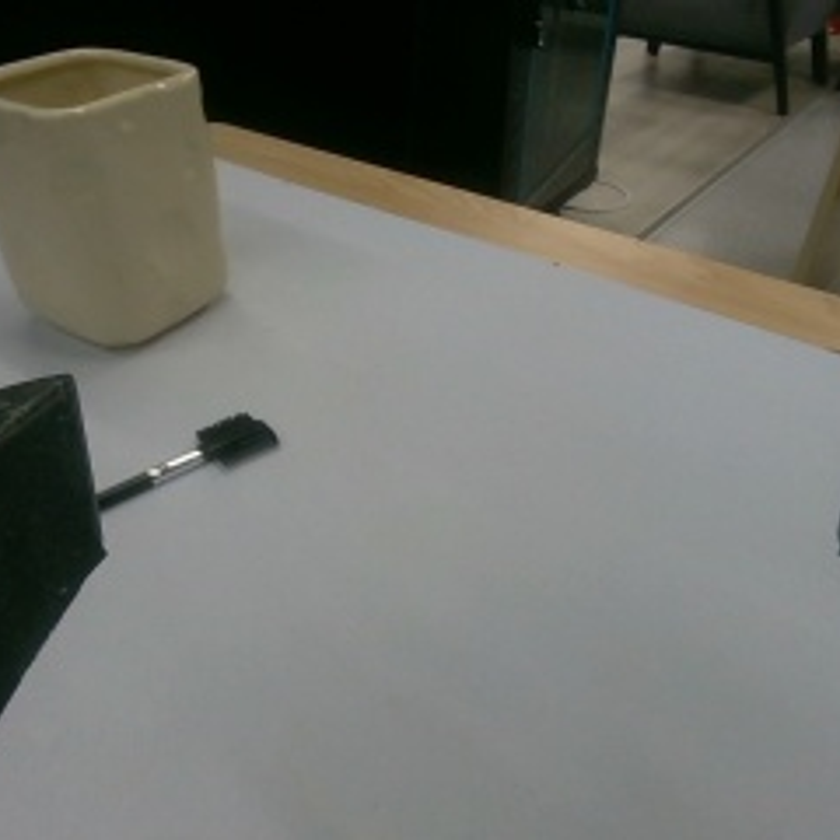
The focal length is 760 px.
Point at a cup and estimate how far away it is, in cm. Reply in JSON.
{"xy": [78, 120], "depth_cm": 27.8}
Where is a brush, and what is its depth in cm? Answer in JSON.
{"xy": [239, 435], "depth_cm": 29.6}
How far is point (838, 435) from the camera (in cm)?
30.3
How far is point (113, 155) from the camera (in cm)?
29.3
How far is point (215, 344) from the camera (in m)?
0.352
